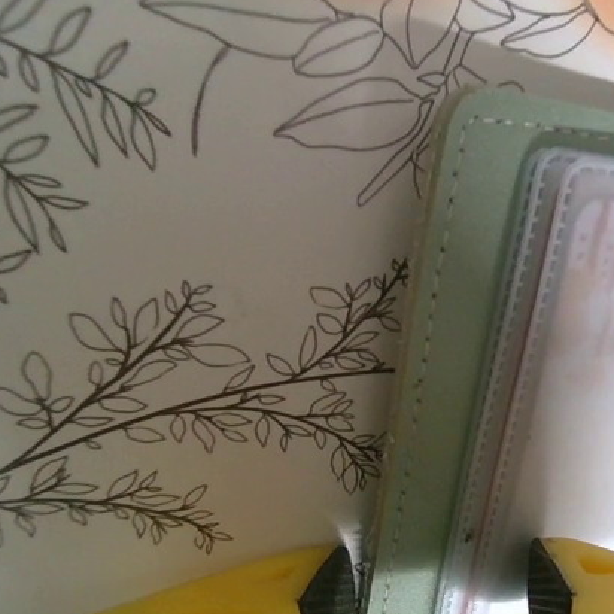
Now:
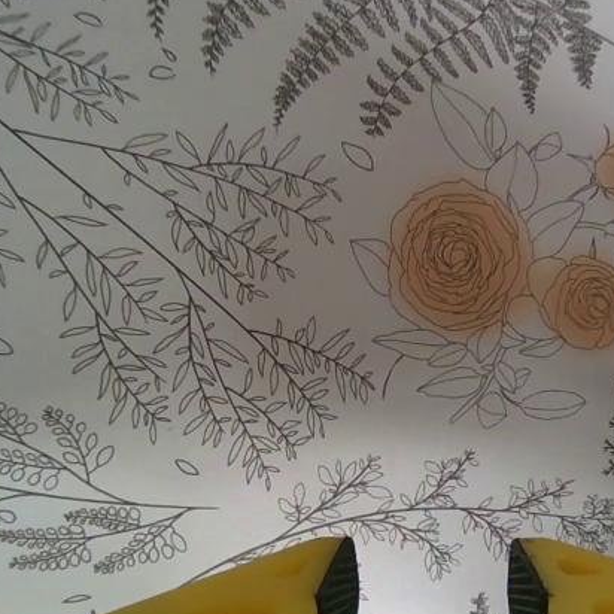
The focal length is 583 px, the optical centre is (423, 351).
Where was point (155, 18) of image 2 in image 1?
out of view
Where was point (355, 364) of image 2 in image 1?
[106, 68]
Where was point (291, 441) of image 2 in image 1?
out of view
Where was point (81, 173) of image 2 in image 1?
out of view
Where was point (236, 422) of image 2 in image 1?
out of view
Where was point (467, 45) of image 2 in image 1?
out of view
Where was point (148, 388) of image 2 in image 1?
out of view
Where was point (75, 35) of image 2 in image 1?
out of view
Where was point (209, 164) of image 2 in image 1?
out of view
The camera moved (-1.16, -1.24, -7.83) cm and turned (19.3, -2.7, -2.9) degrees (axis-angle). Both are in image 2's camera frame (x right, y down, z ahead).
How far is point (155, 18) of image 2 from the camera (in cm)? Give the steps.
Same point in image 1: out of view, so can't triangulate
Estimated depth ≈ 12.7 cm
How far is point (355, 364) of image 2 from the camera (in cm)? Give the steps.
Same point in image 1: (106, 68)
Lens distortion: small
Without the rotation = (106, 68) rotated by (-19.3, 2.7, 2.9) degrees = (177, 274)
Shift in x = 177 − 355 = -178 px
Pixels from centre = 177 − 423 = -246 px
Depth = (focal length × move right − pixels from centre × move ahead) ÷ shift = (583 × (-1.16) − (-246) × (-7.83)) ÷ (-178) = (-676.28 − 1926.18) ÷ (-178) = -2602.46 ÷ (-178) = 14.6 cm
